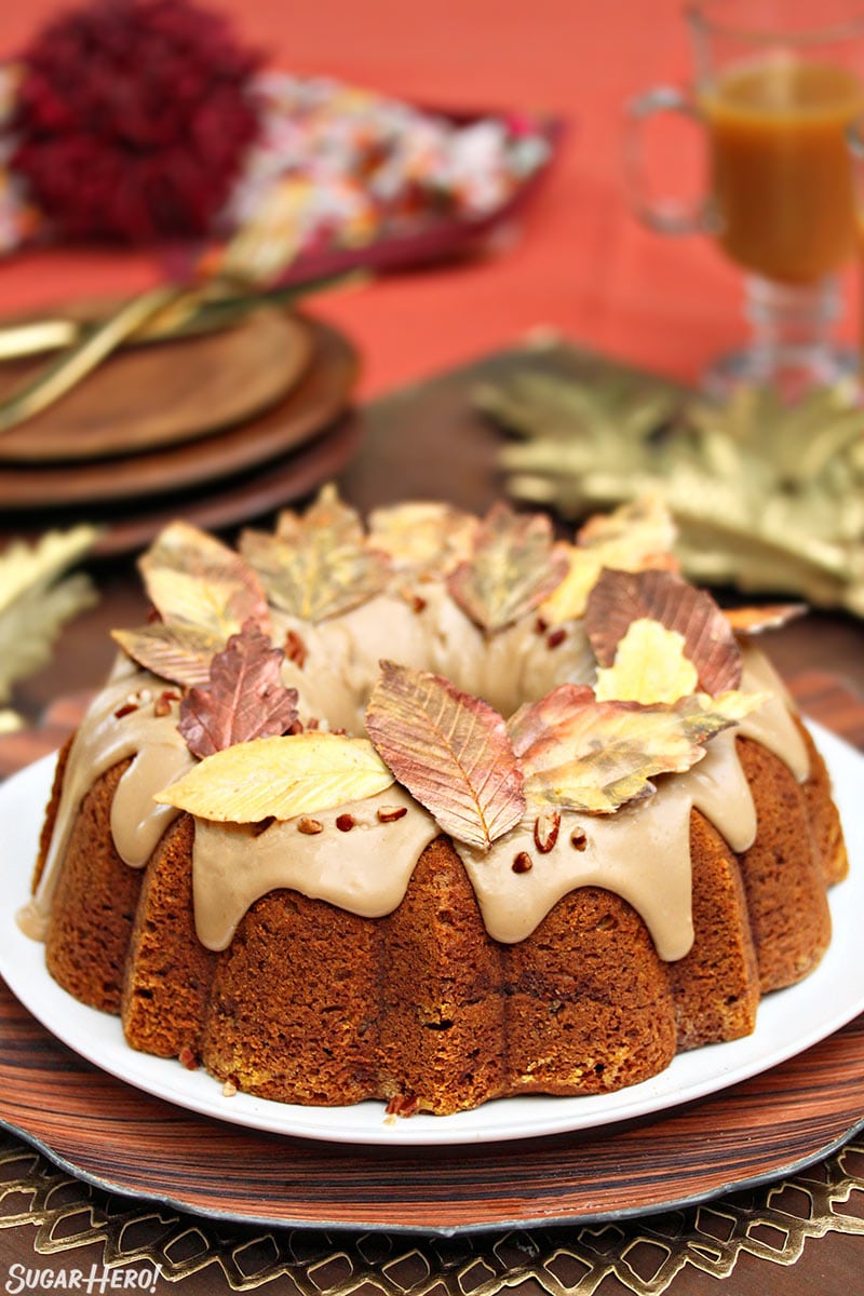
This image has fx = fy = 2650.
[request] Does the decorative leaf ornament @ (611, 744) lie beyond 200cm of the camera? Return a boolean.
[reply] False
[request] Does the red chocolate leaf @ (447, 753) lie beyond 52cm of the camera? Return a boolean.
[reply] True
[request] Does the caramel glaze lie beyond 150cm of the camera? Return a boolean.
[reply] False
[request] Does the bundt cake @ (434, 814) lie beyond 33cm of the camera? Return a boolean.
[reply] True
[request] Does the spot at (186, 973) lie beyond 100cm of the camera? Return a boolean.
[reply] False
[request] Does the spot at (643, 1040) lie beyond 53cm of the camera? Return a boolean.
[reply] True
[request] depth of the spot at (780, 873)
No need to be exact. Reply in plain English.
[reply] It's 85cm away.
